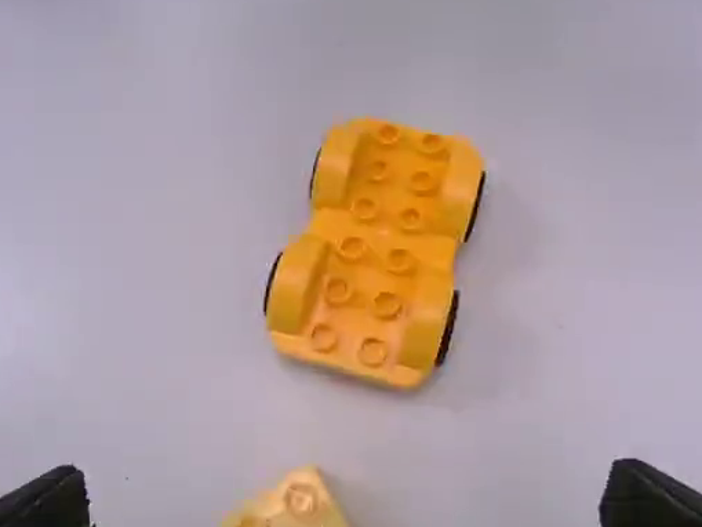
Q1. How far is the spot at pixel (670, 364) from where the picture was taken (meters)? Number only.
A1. 0.188

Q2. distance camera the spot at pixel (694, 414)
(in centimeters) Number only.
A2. 18.1

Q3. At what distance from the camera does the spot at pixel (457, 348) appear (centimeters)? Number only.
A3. 19.1

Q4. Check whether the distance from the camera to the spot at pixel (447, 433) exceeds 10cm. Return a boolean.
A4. true

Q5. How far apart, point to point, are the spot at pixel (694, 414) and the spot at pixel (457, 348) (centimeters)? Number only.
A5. 8.3

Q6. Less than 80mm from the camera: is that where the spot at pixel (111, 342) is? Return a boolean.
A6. false

